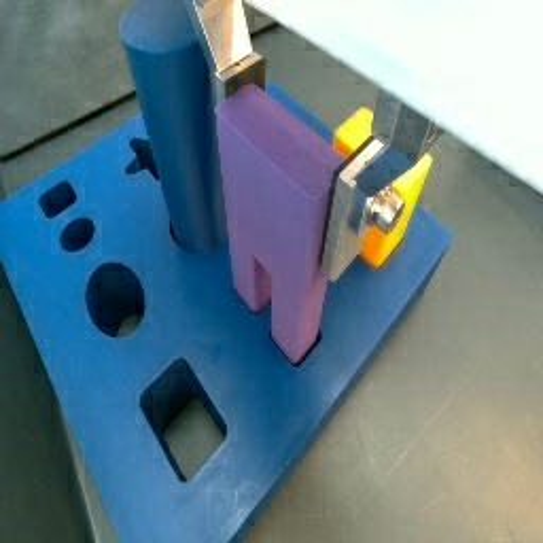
How far back from pixel (395, 45) is pixel (304, 185) along the optical axis? Measure in cm. Roughly is fine.
Roughly 5 cm.

Depth of pixel (39, 268) from the viewer? Measure in cm. Roughly is fine.
Roughly 21 cm.

Can you tell how far pixel (457, 302) is from the camera? Measure in cm. Roughly is fine.
Roughly 25 cm.

I'm wondering how far pixel (338, 471) is from pixel (56, 476). Measure in cm. Roughly is fine.
Roughly 17 cm.

What distance separates pixel (56, 476) from the camera? Measure in cm. Roughly is fine.
Roughly 19 cm.

What distance separates pixel (257, 414) from the camera? Measure in cm. Roughly is fine.
Roughly 17 cm.

What distance separates pixel (338, 471) from the camera? Measure in cm. Roughly is fine.
Roughly 20 cm.

